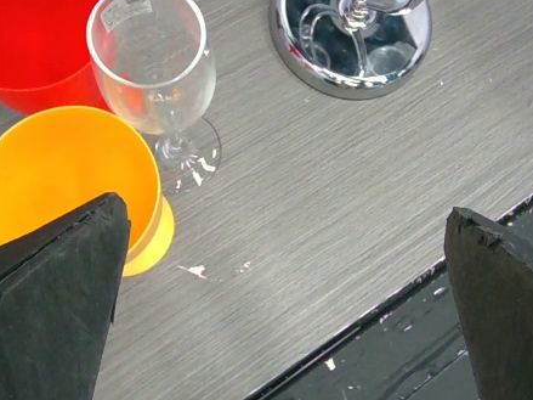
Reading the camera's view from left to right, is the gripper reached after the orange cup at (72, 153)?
Yes
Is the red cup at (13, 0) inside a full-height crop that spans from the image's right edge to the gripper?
No
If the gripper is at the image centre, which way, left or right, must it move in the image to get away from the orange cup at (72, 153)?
Right
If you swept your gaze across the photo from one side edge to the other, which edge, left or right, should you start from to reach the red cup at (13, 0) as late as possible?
Right
